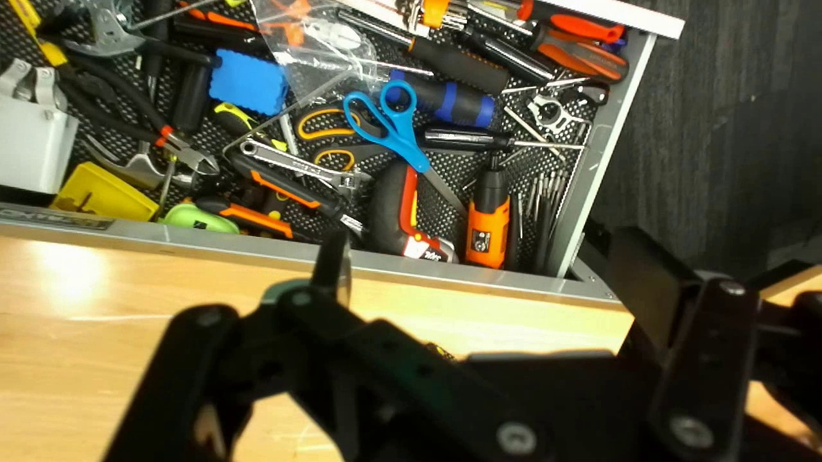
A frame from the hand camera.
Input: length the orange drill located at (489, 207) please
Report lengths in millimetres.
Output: 136 mm.
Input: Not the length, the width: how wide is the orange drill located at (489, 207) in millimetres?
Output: 49 mm.
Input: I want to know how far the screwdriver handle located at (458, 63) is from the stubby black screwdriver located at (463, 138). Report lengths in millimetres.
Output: 83 mm.
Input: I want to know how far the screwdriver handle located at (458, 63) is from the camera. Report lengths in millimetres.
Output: 511 mm.
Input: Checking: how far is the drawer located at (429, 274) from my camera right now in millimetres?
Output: 532 mm.
